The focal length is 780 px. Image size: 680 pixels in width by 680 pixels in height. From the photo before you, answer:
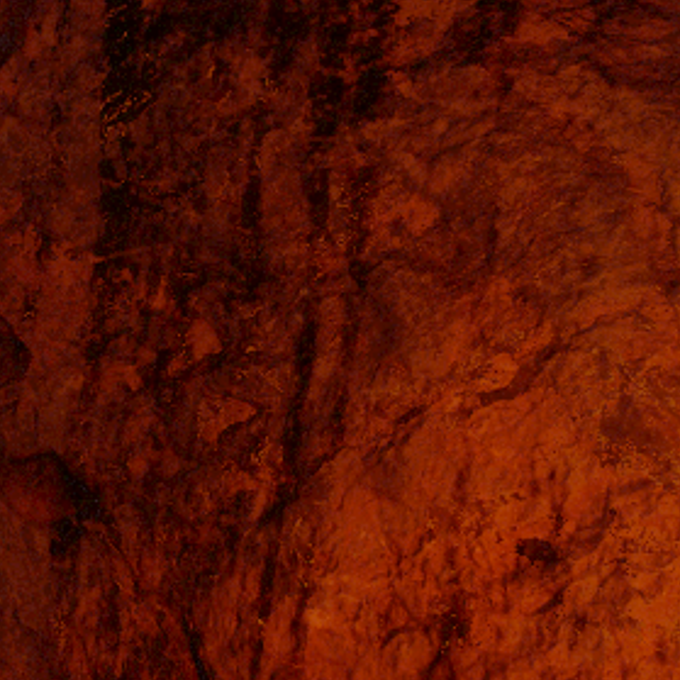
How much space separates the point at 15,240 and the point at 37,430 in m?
0.50

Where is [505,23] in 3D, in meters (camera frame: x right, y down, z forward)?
(0.35, -0.69, 1.70)

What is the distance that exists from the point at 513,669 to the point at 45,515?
1038 millimetres

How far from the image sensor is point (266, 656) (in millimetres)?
1499

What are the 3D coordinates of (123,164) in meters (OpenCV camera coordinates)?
(-0.54, -0.43, 1.85)

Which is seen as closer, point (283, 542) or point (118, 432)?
point (283, 542)

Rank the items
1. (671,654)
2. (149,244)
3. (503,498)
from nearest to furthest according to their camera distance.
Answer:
(671,654), (503,498), (149,244)

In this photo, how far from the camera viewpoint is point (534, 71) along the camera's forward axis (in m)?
1.64

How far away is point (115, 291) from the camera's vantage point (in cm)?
181

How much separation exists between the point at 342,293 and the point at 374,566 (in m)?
0.55

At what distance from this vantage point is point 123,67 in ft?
6.14

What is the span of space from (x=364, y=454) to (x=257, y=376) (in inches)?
11.8

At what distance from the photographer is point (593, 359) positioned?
1411mm

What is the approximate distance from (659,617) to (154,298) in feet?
3.82

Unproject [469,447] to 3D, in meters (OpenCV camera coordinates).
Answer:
(0.22, 0.19, 1.45)

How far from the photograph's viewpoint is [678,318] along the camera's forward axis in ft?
4.59

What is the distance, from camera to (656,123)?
155 centimetres

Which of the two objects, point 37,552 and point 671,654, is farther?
point 37,552

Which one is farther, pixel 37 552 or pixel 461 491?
pixel 37 552

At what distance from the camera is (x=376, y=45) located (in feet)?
5.73

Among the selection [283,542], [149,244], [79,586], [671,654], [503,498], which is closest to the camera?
[671,654]

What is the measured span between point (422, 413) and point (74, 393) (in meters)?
0.82

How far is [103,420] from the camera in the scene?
1743mm
